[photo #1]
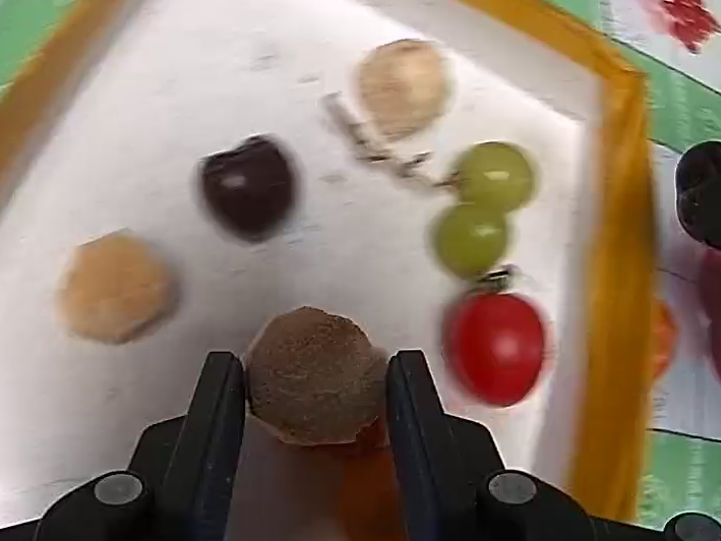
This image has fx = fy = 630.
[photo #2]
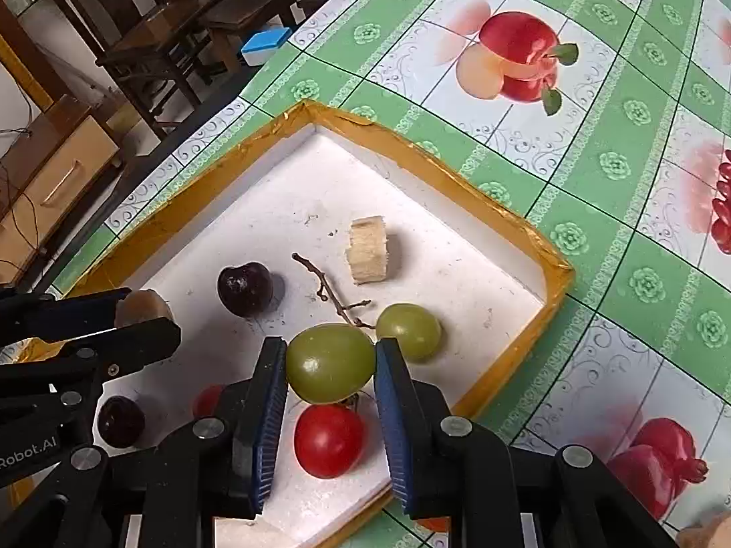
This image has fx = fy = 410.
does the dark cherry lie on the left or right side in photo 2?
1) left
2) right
1) left
